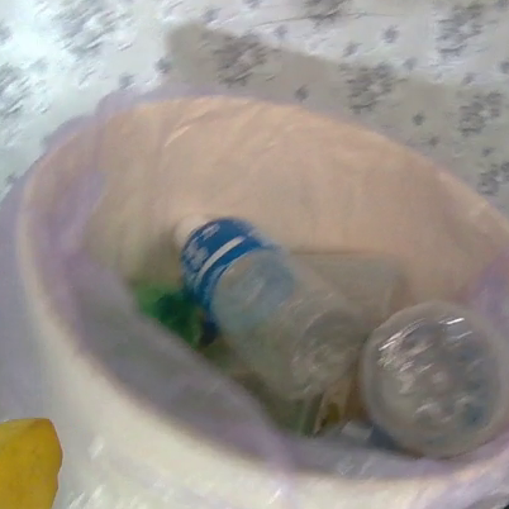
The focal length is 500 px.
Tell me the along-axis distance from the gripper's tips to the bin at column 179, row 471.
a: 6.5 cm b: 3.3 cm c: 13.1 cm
b
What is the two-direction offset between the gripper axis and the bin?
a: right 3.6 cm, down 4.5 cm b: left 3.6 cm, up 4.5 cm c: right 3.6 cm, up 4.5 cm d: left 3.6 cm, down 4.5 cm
d
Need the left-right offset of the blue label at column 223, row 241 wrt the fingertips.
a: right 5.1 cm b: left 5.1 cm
b
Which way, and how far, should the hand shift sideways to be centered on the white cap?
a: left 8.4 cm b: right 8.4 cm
a
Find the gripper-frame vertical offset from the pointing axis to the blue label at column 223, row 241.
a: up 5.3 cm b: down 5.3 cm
b
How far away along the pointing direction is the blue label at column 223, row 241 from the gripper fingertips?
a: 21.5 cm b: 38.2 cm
a
